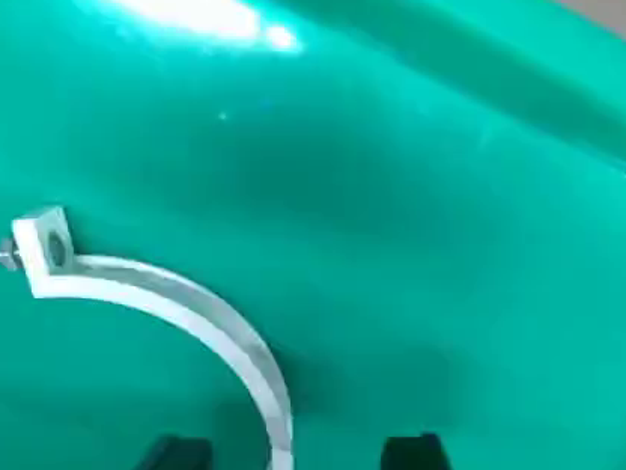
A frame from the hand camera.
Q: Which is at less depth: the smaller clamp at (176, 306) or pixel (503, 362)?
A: the smaller clamp at (176, 306)
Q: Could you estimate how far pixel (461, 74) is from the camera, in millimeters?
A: 163 mm
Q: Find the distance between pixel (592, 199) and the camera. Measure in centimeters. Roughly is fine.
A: 18 cm
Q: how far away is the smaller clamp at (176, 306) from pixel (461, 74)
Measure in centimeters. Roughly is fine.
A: 10 cm
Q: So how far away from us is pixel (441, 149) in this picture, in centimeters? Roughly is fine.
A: 17 cm
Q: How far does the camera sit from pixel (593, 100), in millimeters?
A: 148 mm
